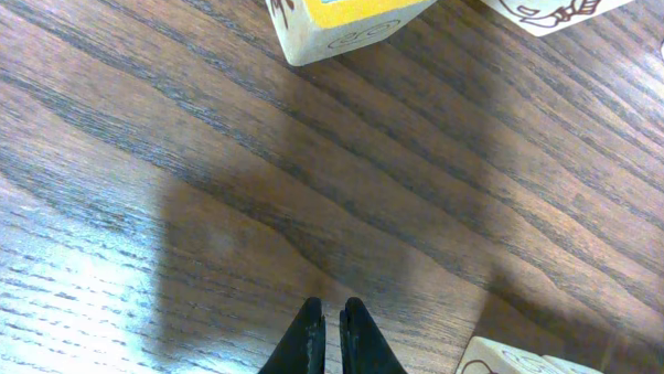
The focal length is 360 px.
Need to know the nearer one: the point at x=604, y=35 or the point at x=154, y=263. the point at x=154, y=263
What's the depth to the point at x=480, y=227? 11.2 cm
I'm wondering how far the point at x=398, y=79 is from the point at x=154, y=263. 8.1 cm
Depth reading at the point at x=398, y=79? 10.1 cm
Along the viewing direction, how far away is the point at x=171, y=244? 9.0 cm
